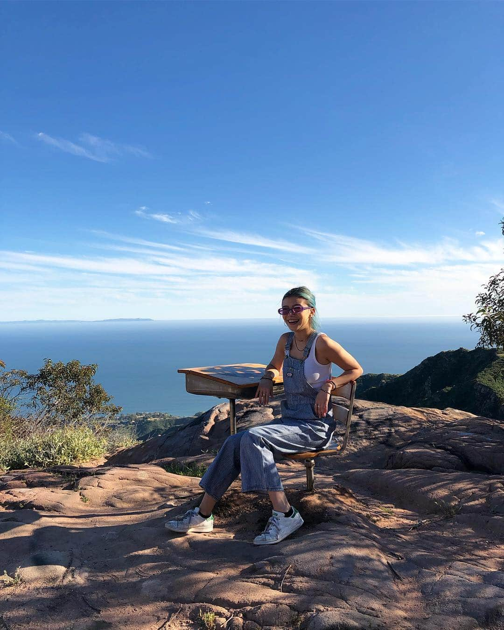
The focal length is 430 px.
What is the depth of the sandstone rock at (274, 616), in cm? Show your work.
Endpoints: (245, 616), (296, 614)
True size ≈ 30.1 cm
Size in the image = sqrt((296 - 245)^2 + (616 - 614)^2) = 51 px
Distance from the camera = focal length * true size / size in the image = 430 * 30.1 / 51 = 253.8 cm
